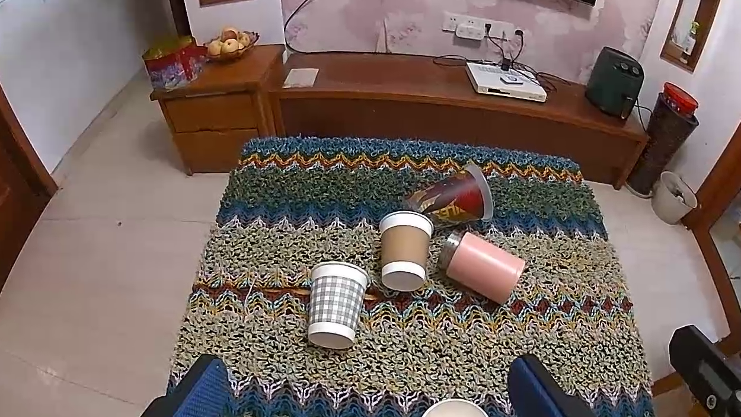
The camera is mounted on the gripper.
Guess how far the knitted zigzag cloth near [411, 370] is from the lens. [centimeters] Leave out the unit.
41.3
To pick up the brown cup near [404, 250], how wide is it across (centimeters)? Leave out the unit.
6.1
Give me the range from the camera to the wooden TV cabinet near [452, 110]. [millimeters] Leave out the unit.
1341
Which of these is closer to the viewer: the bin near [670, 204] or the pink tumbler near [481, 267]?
pink tumbler
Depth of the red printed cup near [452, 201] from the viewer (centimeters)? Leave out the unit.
48.6
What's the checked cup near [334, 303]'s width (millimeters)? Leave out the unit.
59
